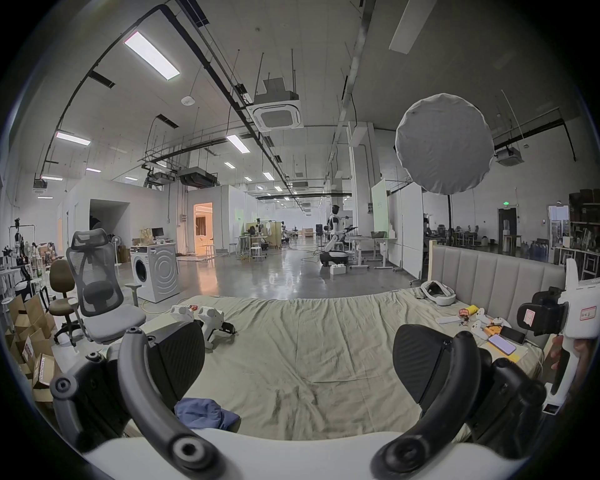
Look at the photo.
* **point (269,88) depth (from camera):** 383.9 centimeters
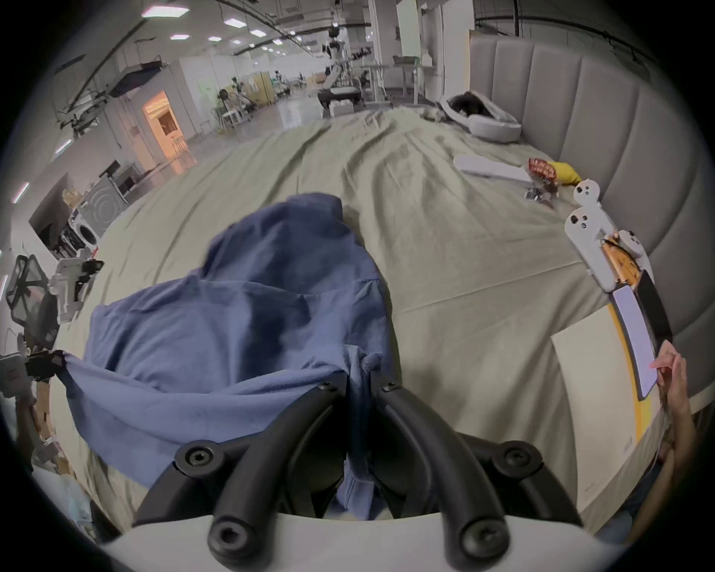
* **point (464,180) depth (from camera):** 27.7 centimeters
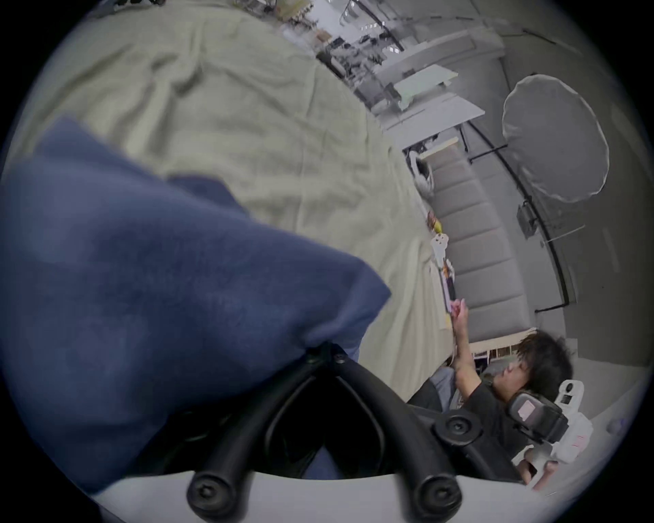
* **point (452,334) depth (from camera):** 60.3 centimeters
